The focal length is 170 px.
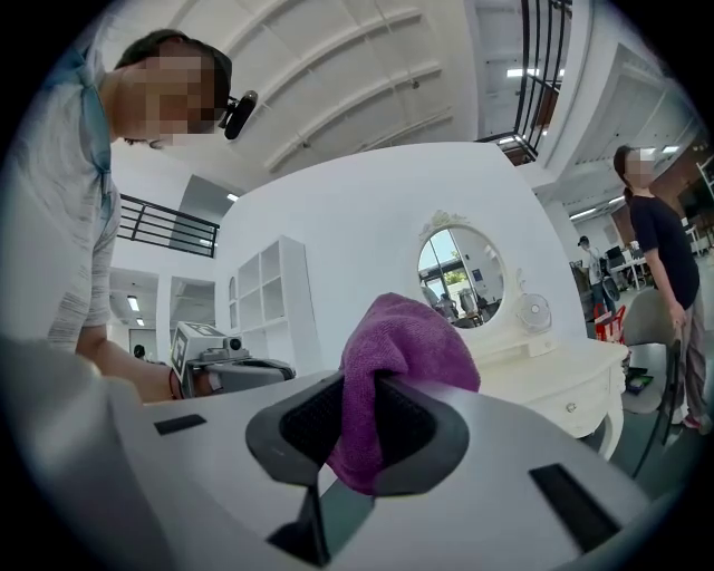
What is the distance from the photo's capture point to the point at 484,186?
78.9cm

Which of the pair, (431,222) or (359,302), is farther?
(359,302)

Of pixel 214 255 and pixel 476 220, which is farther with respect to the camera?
pixel 214 255

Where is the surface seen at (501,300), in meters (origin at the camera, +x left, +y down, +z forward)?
(-0.732, 0.074, 0.725)

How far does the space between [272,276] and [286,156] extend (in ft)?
15.109

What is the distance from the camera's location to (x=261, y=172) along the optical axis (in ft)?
12.997

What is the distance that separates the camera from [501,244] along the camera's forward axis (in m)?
0.721

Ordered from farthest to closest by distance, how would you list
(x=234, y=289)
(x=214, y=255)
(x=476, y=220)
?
(x=214, y=255) → (x=234, y=289) → (x=476, y=220)

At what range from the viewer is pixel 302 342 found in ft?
3.547

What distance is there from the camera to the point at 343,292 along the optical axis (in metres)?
1.156

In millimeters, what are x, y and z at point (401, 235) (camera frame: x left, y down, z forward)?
(-250, -313, 1004)

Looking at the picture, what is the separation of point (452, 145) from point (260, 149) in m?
4.966

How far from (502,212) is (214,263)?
387.9 cm

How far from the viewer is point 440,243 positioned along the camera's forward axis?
2.980 feet

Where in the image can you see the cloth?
(402, 347)

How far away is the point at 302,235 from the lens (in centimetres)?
142.5

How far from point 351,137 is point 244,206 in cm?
354.4

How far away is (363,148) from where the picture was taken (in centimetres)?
394.3

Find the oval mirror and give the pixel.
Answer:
(461, 273)
